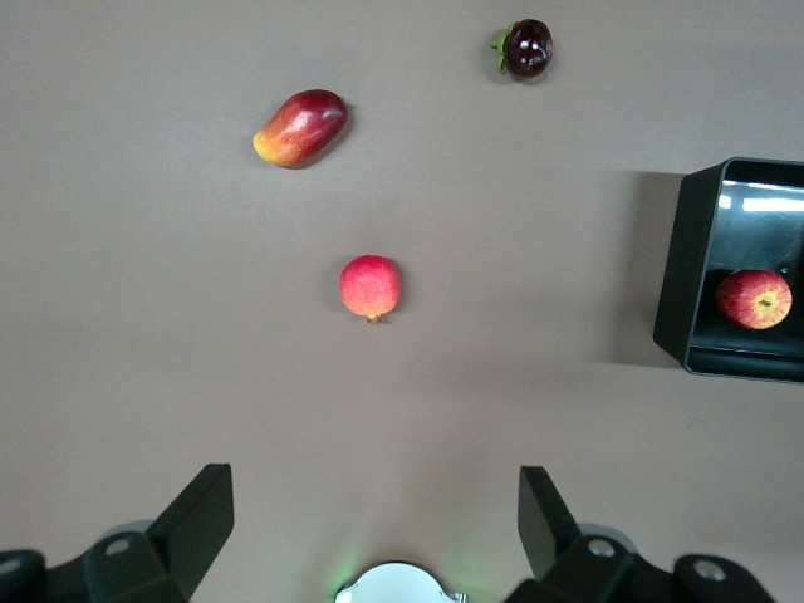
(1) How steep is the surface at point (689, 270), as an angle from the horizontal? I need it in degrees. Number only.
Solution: 85
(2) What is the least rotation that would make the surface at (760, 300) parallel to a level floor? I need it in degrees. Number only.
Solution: 3
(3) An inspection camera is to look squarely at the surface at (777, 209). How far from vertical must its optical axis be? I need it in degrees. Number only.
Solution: 1
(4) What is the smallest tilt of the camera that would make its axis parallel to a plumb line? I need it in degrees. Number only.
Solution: 11
